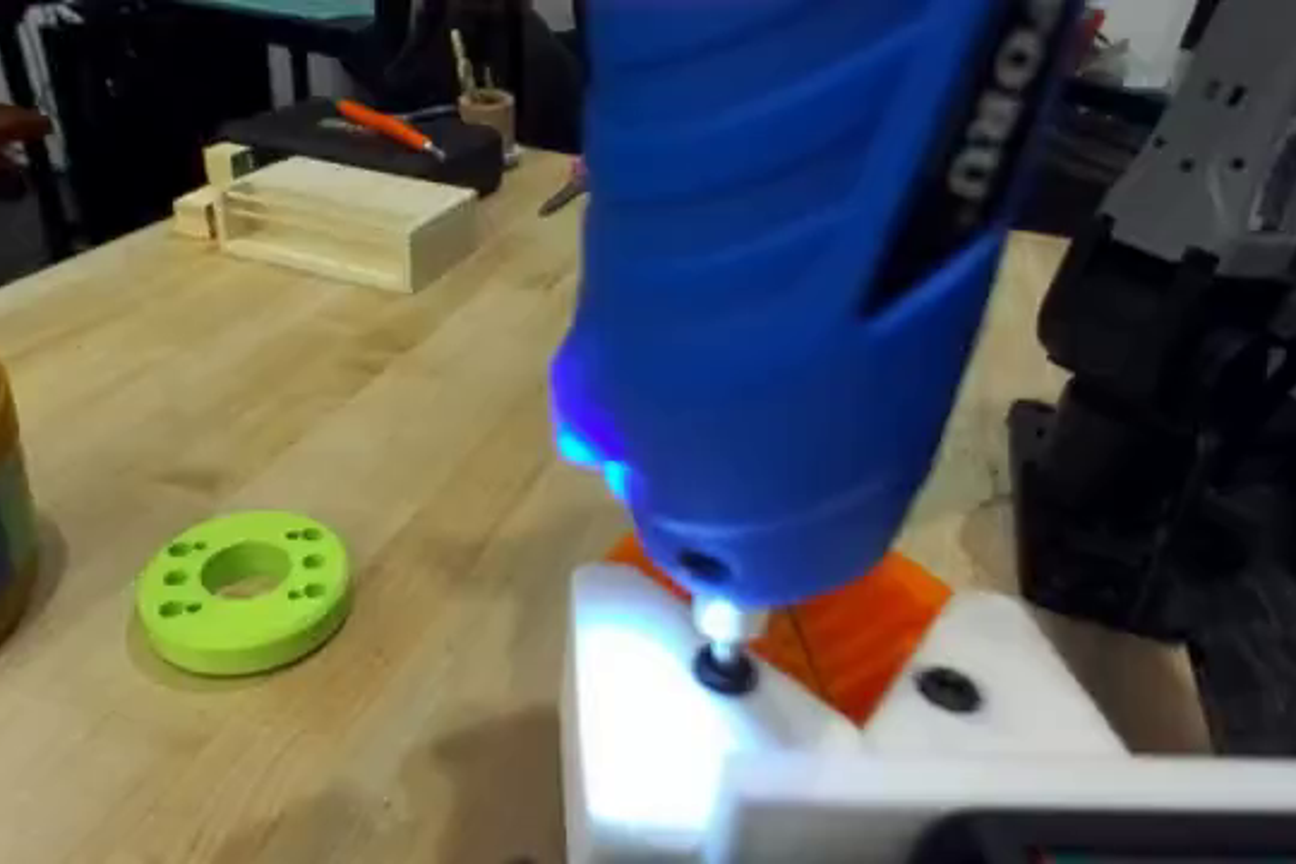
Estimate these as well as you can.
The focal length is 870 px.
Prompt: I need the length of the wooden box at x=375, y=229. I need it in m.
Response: About 0.211 m, I think.

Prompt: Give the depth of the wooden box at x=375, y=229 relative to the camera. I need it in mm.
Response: Around 668 mm.

